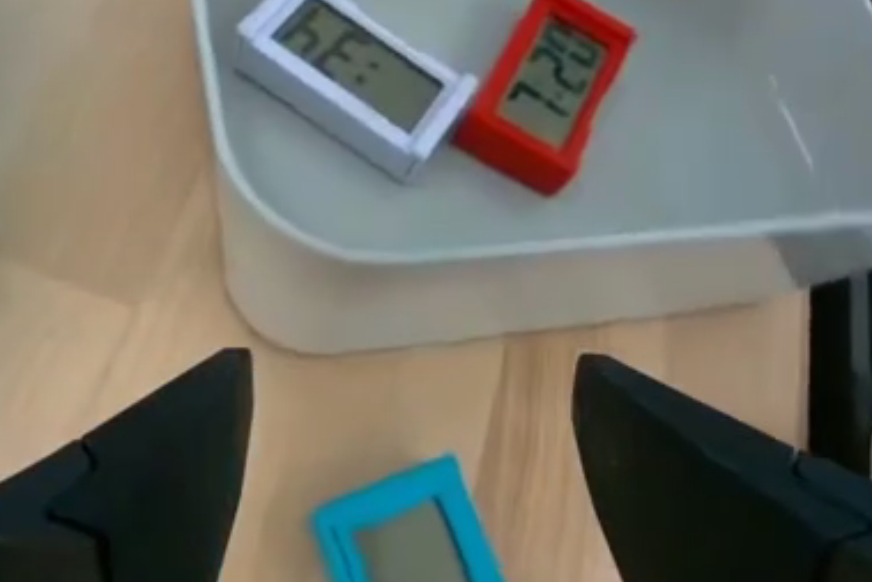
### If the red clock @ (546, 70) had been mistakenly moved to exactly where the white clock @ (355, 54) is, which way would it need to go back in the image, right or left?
right

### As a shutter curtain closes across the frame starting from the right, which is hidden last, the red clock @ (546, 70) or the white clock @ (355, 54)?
the white clock

